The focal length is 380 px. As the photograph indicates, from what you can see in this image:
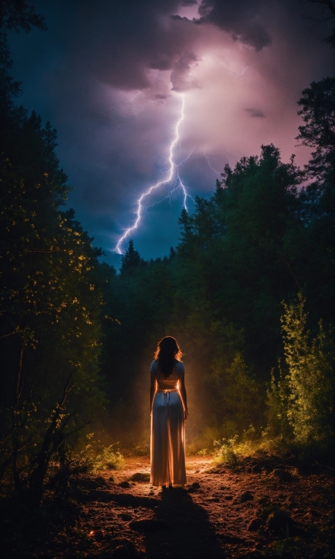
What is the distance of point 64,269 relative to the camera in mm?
11914

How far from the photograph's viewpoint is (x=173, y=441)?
6.00 meters

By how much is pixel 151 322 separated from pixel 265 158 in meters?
12.4

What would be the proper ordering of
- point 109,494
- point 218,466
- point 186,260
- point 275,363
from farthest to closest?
point 186,260 > point 275,363 > point 218,466 > point 109,494

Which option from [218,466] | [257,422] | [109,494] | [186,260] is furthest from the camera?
[186,260]

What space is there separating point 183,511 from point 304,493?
1.58 m

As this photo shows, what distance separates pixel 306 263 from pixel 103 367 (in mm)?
16703

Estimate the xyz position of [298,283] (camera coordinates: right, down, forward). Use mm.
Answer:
(5012, 168, 14680)

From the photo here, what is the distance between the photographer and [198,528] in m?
4.08

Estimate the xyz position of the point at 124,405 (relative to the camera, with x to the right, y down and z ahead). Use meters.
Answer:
(-2.66, 7.70, 23.59)

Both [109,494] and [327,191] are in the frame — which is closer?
[109,494]

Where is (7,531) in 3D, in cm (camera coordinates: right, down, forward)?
(-146, 230, 351)

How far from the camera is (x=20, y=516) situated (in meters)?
3.82

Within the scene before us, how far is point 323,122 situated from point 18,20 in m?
10.7

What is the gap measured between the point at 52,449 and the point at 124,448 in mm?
12756

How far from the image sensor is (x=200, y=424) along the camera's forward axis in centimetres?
1577

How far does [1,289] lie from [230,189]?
1761 cm

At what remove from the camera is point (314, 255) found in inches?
554

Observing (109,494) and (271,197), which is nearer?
(109,494)

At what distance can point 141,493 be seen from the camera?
5496 millimetres

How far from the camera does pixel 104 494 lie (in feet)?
16.8

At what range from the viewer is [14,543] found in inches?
131

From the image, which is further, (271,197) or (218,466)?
(271,197)
